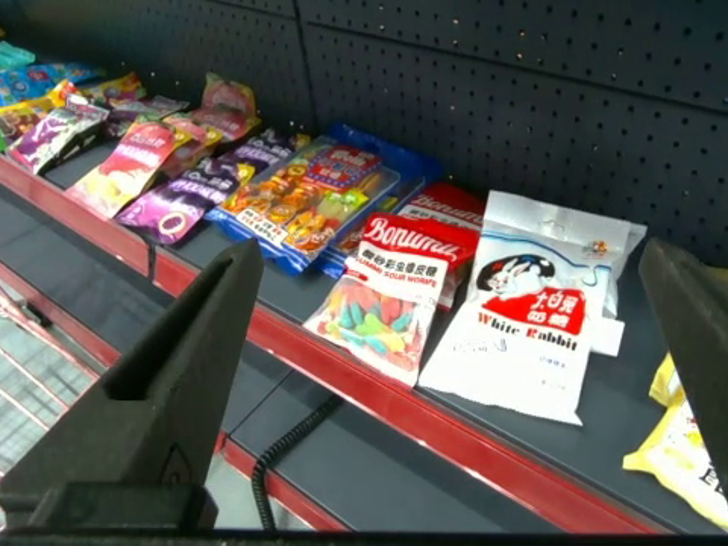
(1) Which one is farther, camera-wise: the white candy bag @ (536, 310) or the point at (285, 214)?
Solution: The point at (285, 214)
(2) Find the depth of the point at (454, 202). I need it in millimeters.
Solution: Roughly 606 mm
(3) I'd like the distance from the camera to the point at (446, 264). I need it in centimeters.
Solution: Roughly 47.6 cm
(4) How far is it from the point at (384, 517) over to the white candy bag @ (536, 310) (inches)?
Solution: Roughly 19.1 in
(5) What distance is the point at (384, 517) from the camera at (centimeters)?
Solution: Roughly 76.1 cm
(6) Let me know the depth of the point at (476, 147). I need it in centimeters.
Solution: Roughly 60.1 cm
